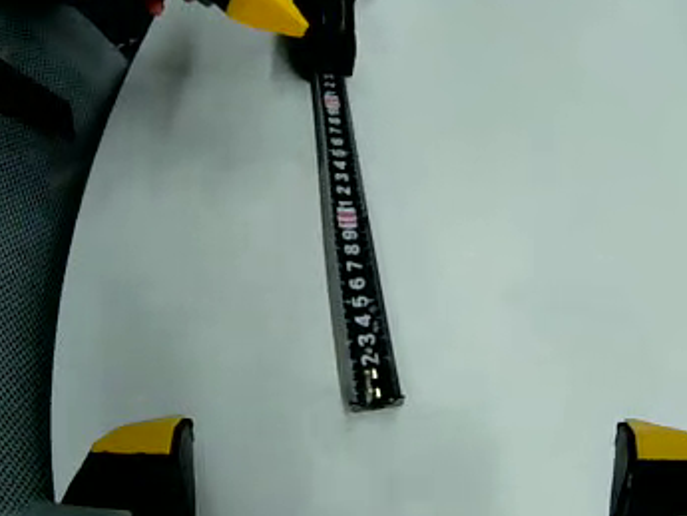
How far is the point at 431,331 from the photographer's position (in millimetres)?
210

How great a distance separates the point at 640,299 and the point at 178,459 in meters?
0.243

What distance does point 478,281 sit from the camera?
0.220 metres

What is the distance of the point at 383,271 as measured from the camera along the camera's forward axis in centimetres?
22.7

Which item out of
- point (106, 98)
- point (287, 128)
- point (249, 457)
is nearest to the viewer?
point (249, 457)

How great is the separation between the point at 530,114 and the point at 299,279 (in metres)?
0.200

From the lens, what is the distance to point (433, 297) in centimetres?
21.8

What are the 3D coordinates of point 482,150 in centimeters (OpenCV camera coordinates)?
(9.1, -7.0, 25.9)

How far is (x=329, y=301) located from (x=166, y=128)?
0.194 metres

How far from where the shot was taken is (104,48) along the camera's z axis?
338mm

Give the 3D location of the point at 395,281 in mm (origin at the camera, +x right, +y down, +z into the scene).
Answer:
(27, 13, 224)

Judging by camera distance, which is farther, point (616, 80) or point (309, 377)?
point (616, 80)

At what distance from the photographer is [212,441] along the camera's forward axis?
0.637 feet

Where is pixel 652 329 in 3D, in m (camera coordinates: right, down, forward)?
(0.176, 0.047, 0.195)

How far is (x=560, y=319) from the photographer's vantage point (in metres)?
0.205

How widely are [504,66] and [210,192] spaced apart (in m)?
0.245

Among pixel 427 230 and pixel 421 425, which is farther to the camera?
pixel 427 230

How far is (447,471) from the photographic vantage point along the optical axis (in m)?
0.179

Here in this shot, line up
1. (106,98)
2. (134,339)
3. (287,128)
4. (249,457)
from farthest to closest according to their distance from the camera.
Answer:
(106,98) → (287,128) → (134,339) → (249,457)

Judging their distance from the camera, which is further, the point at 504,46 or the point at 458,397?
the point at 504,46

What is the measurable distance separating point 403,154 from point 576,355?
6.36 inches

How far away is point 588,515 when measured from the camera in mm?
158

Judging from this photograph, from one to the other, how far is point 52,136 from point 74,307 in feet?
0.473
